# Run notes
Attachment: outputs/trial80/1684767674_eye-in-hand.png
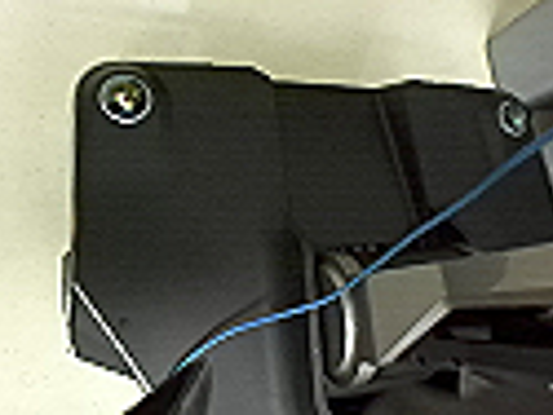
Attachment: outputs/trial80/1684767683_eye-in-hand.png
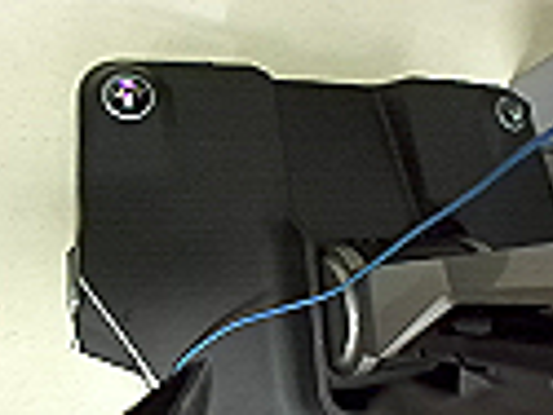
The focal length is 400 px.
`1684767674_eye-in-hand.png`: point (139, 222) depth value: 41.2 cm
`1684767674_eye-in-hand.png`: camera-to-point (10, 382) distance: 59.9 cm
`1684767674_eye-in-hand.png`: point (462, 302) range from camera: 29.5 cm
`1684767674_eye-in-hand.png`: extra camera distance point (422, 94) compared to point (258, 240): 13.5 cm
